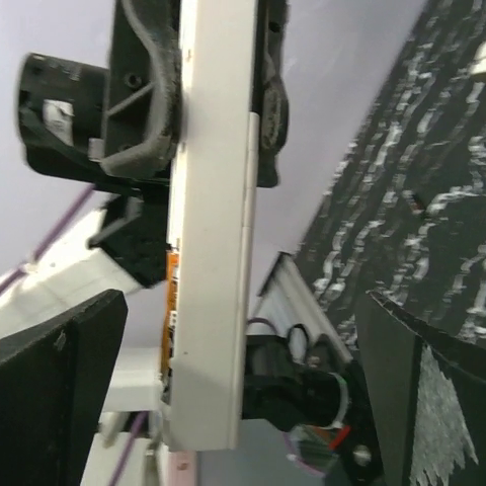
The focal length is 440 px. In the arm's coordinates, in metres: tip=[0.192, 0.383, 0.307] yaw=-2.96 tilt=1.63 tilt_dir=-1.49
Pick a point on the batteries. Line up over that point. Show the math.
Batteries: at (172, 304)
Going straight down, the gripper lands: right of the image
Error right in the image: about 0.006 m (as if seen from straight overhead; perspective puts the point's pixel left of the landing spot)
Error up in the image: about -0.016 m
Image right, in the arm's axes = (cos(yaw), sin(yaw)) = (cos(-2.96), sin(-2.96)) = (-0.984, -0.181)
Image up, in the arm's axes = (-sin(yaw), cos(yaw)) = (0.181, -0.984)
Move = error right * image right + error up * image up = 0.006 * (-0.984, -0.181) + (-0.016) * (0.181, -0.984) = (-0.009, 0.015) m
New position = tip + move = (0.192, 0.383) + (-0.009, 0.015) = (0.183, 0.398) m
Distance to move = sqrt((-0.009)^2 + 0.015^2) = 0.017 m
Lined up before moving (within 0.02 m)? 0.017 < 0.02, so yes
